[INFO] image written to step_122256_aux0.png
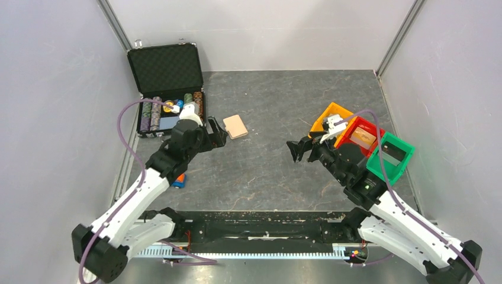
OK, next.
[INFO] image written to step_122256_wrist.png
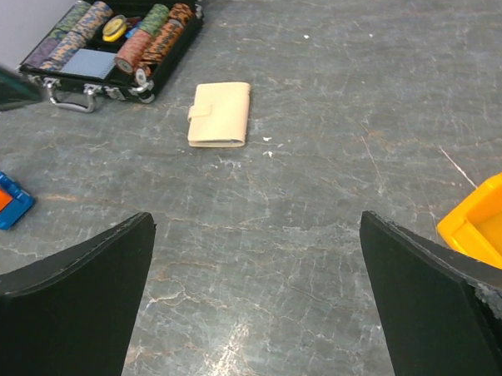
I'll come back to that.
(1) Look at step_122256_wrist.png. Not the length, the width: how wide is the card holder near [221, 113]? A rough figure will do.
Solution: 8 centimetres.
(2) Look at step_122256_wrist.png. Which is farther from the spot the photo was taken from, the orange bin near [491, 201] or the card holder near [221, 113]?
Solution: The card holder.
